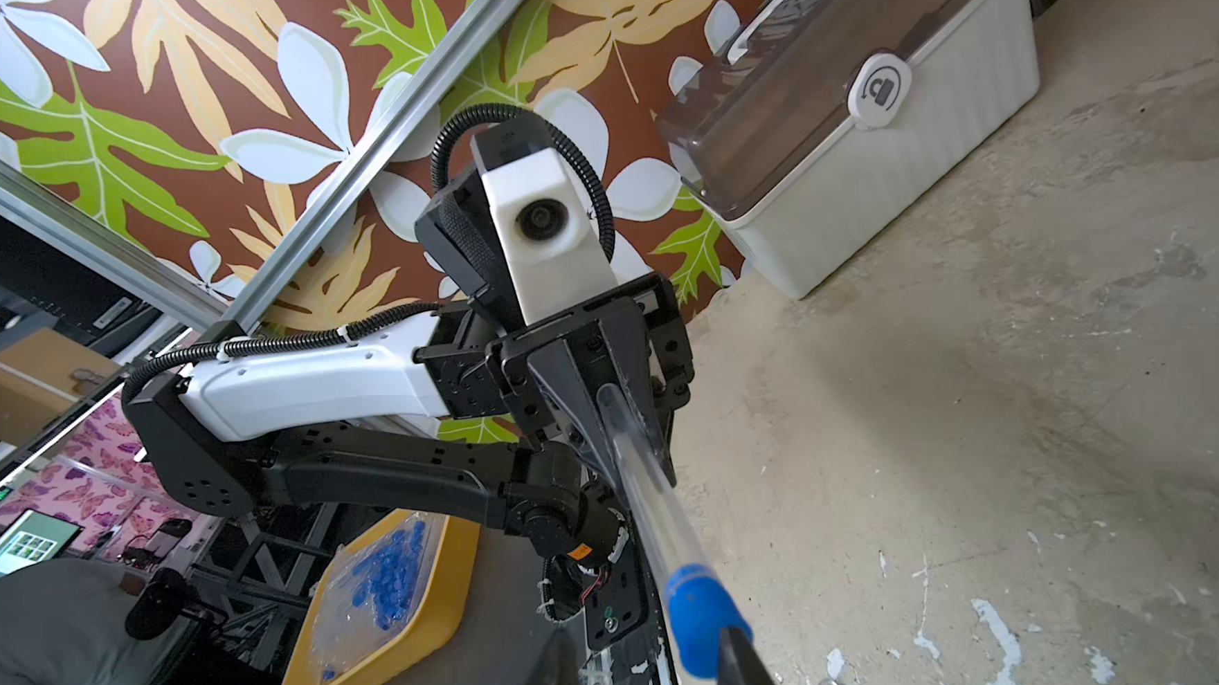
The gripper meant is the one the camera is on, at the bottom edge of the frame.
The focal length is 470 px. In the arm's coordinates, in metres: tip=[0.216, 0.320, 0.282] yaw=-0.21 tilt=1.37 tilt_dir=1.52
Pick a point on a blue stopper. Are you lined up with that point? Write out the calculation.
Blue stopper: at (699, 621)
Where the gripper would land if lowered straight down: (670, 668)
Error right in the image ≈ 0.009 m
Error up in the image ≈ 0.006 m
Image right, in the arm's axes = (cos(yaw), sin(yaw)) = (cos(-0.21), sin(-0.21)) = (0.978, -0.208)
Image up, in the arm's axes = (-sin(yaw), cos(yaw)) = (0.208, 0.978)
Move = error right × image right + error up × image up = 0.009 × (0.978, -0.208) + 0.006 × (0.208, 0.978) = (0.010, 0.004) m
Target = tip + move = (0.216, 0.320) + (0.010, 0.004) = (0.226, 0.324) m
Distance to move = √(0.010² + 0.004²) = 0.011 m
Lined up (within 0.02 m)? 0.011 < 0.02, so yes
